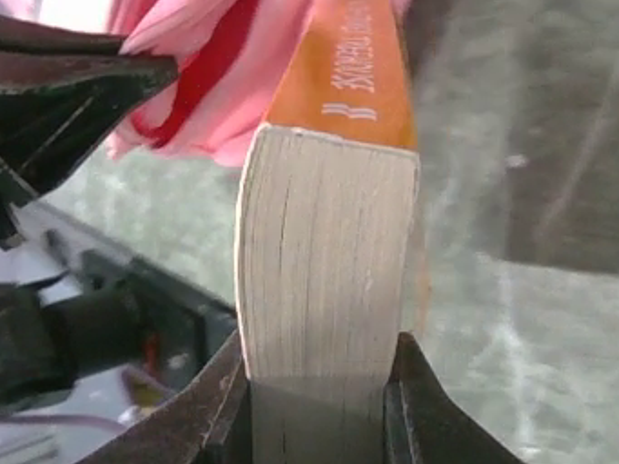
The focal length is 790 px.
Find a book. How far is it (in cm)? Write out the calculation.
Position in the image: (331, 236)
Edge pixels: (241, 334), (401, 328)
Size in the image = sqrt((401 - 241)**2 + (334 - 328)**2) = 160 px
Actual size ~ 2.2 cm
Depth = focal length * actual size / size in the image = 790 * 2.2 / 160 = 10.9 cm
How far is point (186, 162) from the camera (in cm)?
52.6
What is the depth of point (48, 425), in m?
0.741
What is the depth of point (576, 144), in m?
0.294
